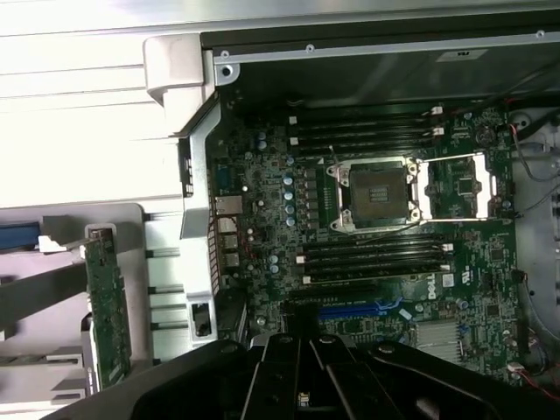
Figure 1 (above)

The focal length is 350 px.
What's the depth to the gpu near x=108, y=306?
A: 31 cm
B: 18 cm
A: 31 cm
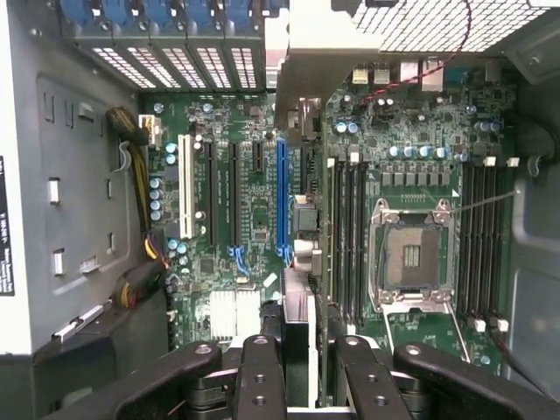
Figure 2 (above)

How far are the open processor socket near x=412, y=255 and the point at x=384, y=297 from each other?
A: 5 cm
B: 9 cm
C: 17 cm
A: 5 cm
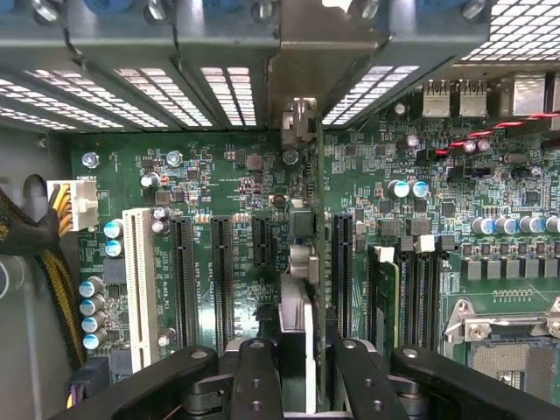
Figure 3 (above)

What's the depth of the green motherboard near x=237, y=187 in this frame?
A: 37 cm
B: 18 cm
B: 18 cm
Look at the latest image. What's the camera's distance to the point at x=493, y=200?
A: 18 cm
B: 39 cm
A: 18 cm
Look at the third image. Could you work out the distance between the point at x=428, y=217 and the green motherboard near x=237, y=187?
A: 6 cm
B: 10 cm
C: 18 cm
B: 10 cm
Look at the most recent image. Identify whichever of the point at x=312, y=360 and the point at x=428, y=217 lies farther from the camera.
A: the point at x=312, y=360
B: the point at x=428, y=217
B: the point at x=428, y=217
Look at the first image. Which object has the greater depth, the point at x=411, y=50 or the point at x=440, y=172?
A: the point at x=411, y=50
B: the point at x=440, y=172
B: the point at x=440, y=172
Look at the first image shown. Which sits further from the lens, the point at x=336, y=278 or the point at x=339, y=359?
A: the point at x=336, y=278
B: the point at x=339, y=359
A: the point at x=336, y=278
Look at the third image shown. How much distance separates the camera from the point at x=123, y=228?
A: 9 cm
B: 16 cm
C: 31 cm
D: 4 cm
B: 16 cm
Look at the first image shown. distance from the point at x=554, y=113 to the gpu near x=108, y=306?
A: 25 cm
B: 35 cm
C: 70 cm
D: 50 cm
D: 50 cm
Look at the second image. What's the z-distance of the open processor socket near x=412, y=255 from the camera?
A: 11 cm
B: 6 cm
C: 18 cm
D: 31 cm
D: 31 cm
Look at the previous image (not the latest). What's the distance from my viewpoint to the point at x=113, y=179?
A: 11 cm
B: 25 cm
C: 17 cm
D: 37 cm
B: 25 cm
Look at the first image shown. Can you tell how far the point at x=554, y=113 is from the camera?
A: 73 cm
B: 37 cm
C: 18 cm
B: 37 cm
